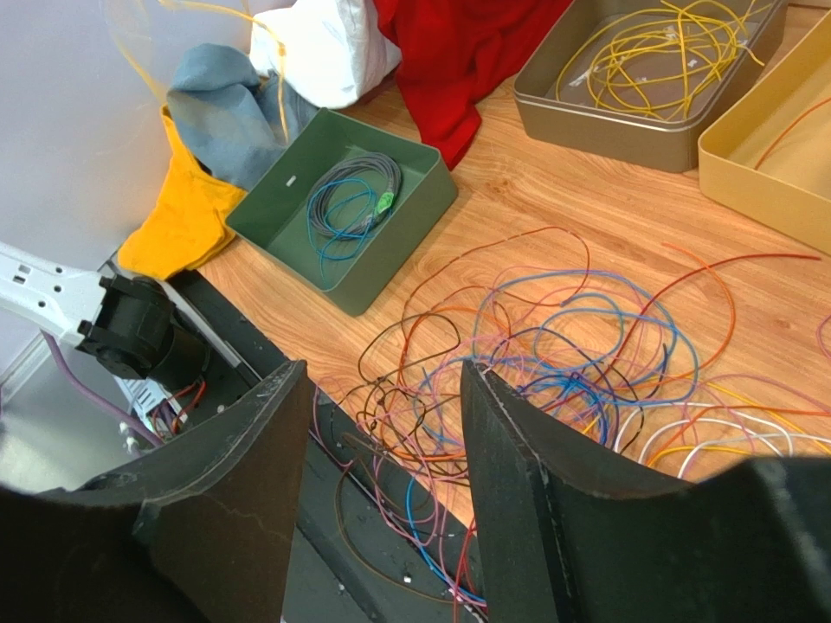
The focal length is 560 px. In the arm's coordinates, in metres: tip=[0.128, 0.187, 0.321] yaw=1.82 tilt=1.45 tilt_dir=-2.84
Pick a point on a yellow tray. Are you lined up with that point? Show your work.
Yellow tray: at (785, 195)
Where the gripper would land if lowered straight down: (571, 548)
Gap right in the image ≈ 0.193 m
Gap up in the image ≈ 0.213 m
Image right, in the arm's axes = (cos(yaw), sin(yaw)) = (cos(1.82), sin(1.82)) = (-0.247, 0.969)
Image up, in the arm's axes = (-sin(yaw), cos(yaw)) = (-0.969, -0.247)
Move = gap right × image right + gap up × image up = 0.193 × (-0.247, 0.969) + 0.213 × (-0.969, -0.247) = (-0.254, 0.134) m
New position = tip + move = (0.128, 0.187) + (-0.254, 0.134) = (-0.126, 0.321) m
Distance to move = √((-0.254)² + 0.134²) = 0.287 m
Lined up (within 0.02 m)? 0.287 ≥ 0.02, so no
